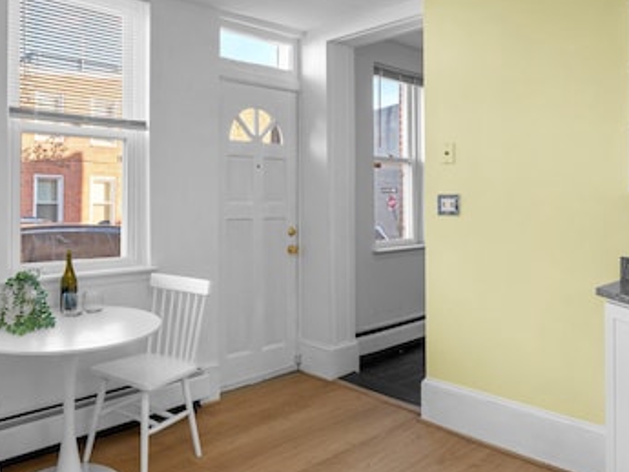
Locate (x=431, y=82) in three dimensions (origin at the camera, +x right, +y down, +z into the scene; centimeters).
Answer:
(67, -93, 338)

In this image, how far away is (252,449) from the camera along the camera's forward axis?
295 cm

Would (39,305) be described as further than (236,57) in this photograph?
No

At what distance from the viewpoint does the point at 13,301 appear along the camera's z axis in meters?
2.26

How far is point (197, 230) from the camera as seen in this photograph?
11.2ft

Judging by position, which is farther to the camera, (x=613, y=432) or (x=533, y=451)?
(x=533, y=451)

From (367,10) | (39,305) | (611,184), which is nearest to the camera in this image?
(39,305)

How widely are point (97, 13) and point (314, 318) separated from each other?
2588mm

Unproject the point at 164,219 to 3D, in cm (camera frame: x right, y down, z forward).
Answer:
(-93, -10, 320)

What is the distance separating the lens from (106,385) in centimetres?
286

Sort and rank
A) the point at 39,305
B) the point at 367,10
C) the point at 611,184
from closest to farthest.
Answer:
the point at 39,305
the point at 611,184
the point at 367,10

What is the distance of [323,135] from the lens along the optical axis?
399 centimetres

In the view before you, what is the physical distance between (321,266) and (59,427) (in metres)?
2.08

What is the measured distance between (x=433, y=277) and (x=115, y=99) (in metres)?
2.18

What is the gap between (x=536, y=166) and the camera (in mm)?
3037

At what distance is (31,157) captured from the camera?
8.60 ft

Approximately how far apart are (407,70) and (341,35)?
1282mm

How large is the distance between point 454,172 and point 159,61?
1.87m

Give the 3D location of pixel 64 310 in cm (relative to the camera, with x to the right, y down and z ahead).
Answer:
(-125, 38, 254)

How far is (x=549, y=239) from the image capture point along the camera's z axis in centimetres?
303

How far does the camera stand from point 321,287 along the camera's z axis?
4080 millimetres

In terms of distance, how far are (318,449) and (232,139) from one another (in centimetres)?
201

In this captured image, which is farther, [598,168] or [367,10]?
[367,10]
